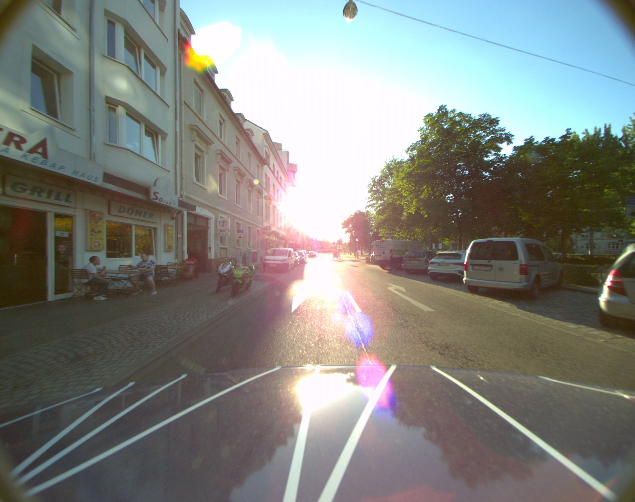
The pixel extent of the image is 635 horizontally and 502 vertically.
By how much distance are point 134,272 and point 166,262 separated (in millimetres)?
2739

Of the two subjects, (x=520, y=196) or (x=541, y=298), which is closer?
(x=541, y=298)

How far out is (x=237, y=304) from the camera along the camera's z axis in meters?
7.14

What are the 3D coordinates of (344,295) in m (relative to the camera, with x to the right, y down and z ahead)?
(0.98, 1.61, 8.50)

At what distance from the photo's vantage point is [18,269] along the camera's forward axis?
25.3 feet

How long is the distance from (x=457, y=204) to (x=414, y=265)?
4.14 m

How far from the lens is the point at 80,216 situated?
6536 mm

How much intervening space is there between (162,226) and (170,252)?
3.88 feet

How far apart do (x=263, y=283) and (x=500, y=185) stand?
13945 mm

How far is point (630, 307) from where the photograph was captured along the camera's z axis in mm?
3707

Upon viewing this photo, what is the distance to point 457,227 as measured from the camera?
15.7m

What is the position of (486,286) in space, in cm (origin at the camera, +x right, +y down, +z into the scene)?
(511, 100, 678)

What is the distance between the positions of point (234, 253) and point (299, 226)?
2124 inches

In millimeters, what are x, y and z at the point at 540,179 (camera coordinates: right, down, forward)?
(14493, -4860, 14574)

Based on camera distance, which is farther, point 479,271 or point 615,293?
point 479,271

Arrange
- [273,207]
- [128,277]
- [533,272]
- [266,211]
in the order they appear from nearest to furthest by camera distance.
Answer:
[533,272], [128,277], [266,211], [273,207]

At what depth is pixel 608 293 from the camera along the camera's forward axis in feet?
12.9

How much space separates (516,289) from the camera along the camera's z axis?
245 inches

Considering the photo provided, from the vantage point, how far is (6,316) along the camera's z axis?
502 centimetres

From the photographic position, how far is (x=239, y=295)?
837 cm

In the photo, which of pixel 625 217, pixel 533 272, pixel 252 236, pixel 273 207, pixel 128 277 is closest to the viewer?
pixel 533 272

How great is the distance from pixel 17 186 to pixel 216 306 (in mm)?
5236

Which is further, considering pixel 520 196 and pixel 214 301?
pixel 520 196
